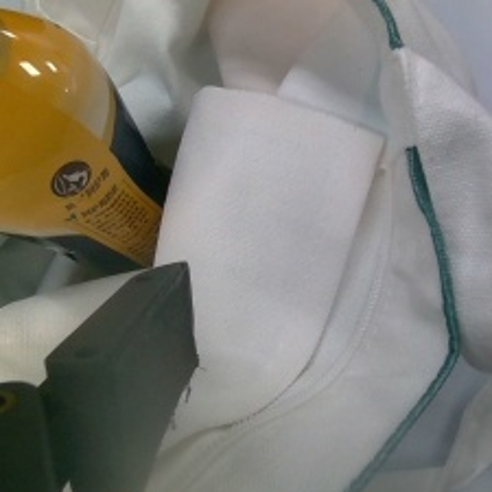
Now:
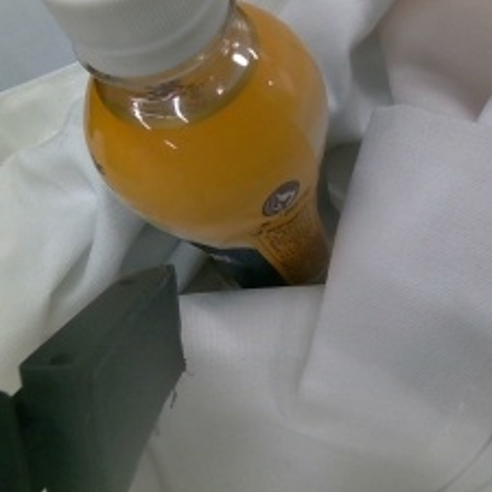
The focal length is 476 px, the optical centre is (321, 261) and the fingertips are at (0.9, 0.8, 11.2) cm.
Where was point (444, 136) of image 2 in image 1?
[238, 109]
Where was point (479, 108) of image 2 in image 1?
[280, 82]
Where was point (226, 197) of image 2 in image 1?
[11, 183]
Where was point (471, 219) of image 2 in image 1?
[267, 178]
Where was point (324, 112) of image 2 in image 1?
[105, 97]
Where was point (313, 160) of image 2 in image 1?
[98, 141]
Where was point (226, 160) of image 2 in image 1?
out of view
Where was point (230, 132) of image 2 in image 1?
out of view
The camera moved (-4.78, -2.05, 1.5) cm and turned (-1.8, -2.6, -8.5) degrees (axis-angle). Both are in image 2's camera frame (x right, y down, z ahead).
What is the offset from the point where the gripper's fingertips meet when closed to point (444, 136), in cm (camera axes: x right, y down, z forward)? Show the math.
Same point in image 1: (238, 109)
Lens distortion: small
With the camera's turn undone = (238, 109) rotated by (1.8, 2.6, 8.5) degrees = (284, 84)
Parallax in x = 284 - 444 = -160 px
Pixels from centre = 284 - 321 = -37 px
Depth = (focal length × move right - pixels from centre × move ahead) / parallax = (476 × (-4.78) - (-37) × 1.5) / (-160) = (-2275.28 - (-55.5)) / (-160) = -2219.78 / (-160) = 13.9 cm
Right of the camera = (x - centre x) × depth / focal length = (444 - 321) × 13.9 / 476 = 3.6 cm
Down from the camera = (y - centre y) × depth / focal length = (136 - 261) × 13.9 / 476 = -3.7 cm
From the fingertips = (right, down, depth) - fingertips = (3.6, -3.7, 13.9) - (0.9, 0.8, 11.2) = (2.7, -4.5, 2.7) cm
Would closing now pinch that exact spot? no
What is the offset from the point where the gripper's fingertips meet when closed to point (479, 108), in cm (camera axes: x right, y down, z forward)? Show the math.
Same point in image 1: (280, 82)
Lens distortion: small
With the camera's turn undone = (280, 82) rotated by (1.8, 2.6, 8.5) degrees = (330, 63)
Parallax in x = 330 - 479 = -149 px
Pixels from centre = 330 - 321 = 9 px
Depth = (focal length × move right - pixels from centre × move ahead) / parallax = (476 × (-4.78) - 9 × 1.5) / (-149) = (-2275.28 - 13.5) / (-149) = -2288.78 / (-149) = 15.4 cm
Right of the camera = (x - centre x) × depth / focal length = (479 - 321) × 15.4 / 476 = 5.1 cm
Down from the camera = (y - centre y) × depth / focal length = (108 - 261) × 15.4 / 476 = -5.0 cm
From the fingertips = (right, down, depth) - fingertips = (5.1, -5.0, 15.4) - (0.9, 0.8, 11.2) = (4.2, -5.8, 4.2) cm
Would closing now pinch that exact spot? no
